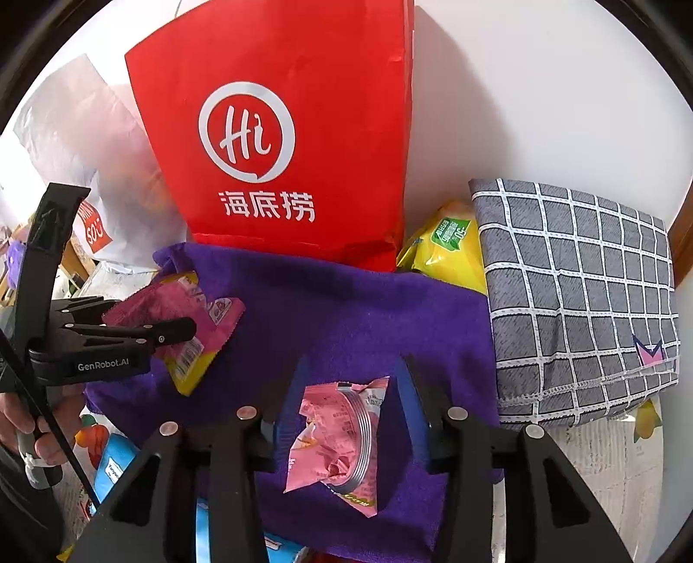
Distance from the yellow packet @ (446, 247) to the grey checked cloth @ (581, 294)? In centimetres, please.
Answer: 14.6 centimetres
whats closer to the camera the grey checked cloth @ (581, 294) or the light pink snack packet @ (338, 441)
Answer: The light pink snack packet
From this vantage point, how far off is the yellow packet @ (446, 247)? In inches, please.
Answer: 8.9 inches
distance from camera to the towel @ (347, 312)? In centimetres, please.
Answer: 23.7 centimetres
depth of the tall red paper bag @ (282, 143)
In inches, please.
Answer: 6.2 inches
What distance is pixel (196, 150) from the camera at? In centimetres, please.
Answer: 16.9 centimetres
